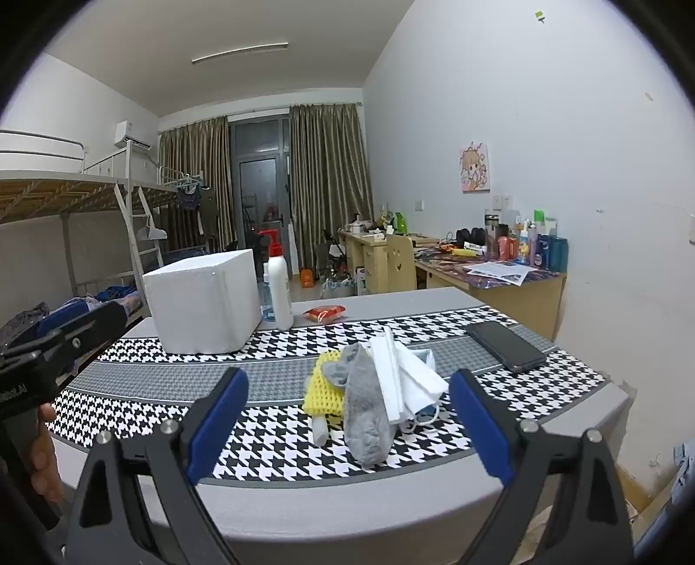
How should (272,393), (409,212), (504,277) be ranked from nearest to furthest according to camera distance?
(272,393)
(504,277)
(409,212)

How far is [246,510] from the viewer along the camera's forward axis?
0.159m

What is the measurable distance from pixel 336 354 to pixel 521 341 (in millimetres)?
307

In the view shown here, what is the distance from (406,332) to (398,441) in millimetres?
264

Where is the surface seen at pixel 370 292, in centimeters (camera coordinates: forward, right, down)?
(225.2, 19.4, -3.5)

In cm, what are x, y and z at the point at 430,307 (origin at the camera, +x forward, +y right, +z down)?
(60.1, 19.3, 2.5)

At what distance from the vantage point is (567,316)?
0.875 metres

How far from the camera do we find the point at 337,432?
25.9 cm

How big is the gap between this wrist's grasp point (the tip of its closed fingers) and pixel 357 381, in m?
0.148

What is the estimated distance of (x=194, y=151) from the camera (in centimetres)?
314.8

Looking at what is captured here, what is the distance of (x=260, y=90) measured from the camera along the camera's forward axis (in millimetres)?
3008

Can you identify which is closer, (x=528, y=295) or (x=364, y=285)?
(x=528, y=295)

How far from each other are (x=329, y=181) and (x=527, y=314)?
3.470 metres

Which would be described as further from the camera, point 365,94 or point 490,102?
point 365,94

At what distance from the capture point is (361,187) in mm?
3781

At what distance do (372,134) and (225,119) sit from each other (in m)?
2.261

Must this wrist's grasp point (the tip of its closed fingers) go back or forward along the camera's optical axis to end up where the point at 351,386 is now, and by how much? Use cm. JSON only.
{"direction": "forward", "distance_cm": 13.1}

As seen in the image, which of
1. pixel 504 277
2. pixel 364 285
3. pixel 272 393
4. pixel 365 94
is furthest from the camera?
pixel 365 94

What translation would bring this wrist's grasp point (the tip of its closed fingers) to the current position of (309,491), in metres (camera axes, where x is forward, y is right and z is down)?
(0.056, -0.035, 0.134)

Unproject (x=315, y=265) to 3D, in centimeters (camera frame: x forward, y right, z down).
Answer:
(390.6, -48.2, -45.8)

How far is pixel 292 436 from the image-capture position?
0.254 meters

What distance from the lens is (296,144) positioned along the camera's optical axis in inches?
135.73

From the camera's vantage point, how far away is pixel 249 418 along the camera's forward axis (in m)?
0.279

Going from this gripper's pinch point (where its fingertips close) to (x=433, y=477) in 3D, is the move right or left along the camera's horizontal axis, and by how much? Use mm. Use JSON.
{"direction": "right", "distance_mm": 76}

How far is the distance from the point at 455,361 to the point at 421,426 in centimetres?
15.0

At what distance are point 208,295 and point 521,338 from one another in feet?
1.733

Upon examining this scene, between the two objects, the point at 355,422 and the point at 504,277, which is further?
the point at 504,277
